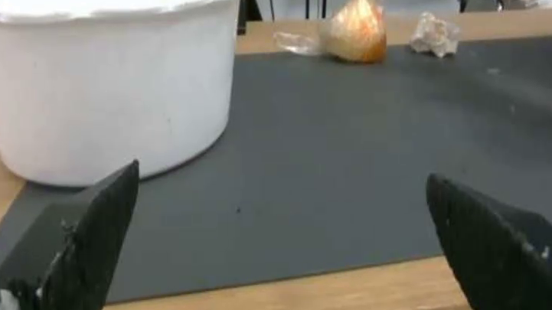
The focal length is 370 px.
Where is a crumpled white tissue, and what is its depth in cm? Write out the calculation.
Position in the image: (434, 34)
Edge pixels: (415, 29), (457, 47)
Size in pixels = √((457 - 415)² + (47 - 29)²) = 46 px
Physical size ≈ 6.0 cm
Distance from the camera = focal length × physical size / size in pixels = 370 × 6.0 / 46 = 48.3 cm
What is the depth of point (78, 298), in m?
0.089
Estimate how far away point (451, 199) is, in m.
0.108
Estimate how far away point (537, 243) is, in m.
0.082
